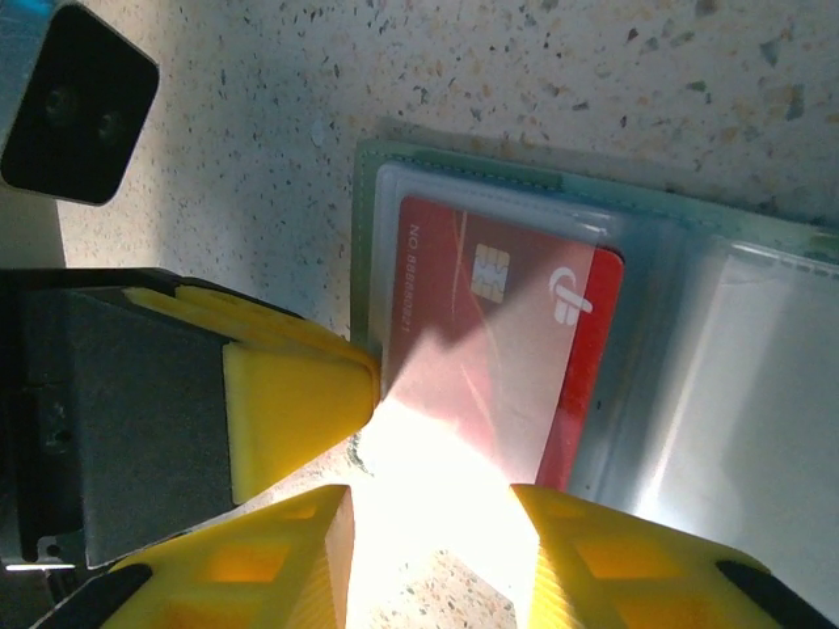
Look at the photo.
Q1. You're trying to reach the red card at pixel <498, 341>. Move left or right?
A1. Right.

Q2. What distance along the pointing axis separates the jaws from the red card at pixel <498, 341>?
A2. 2.8 centimeters.

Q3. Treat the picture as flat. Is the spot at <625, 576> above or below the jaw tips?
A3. Below.

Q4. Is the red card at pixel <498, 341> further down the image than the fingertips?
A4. No.

